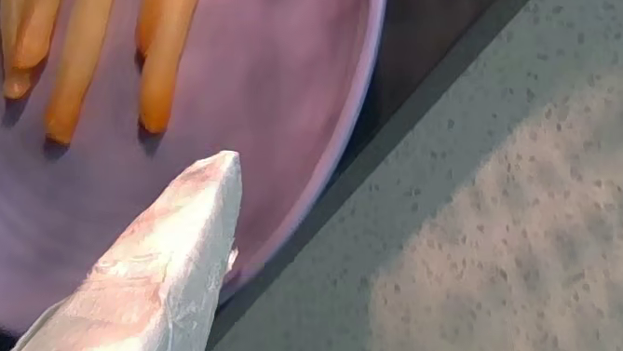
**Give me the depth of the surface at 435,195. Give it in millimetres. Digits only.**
219

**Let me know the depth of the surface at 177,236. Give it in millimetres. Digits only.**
98

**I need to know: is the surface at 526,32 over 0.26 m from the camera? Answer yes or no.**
No.

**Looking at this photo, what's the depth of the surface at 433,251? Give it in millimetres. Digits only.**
223

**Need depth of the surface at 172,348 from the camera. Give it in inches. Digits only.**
3.5

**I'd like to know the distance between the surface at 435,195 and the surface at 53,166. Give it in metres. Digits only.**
0.133

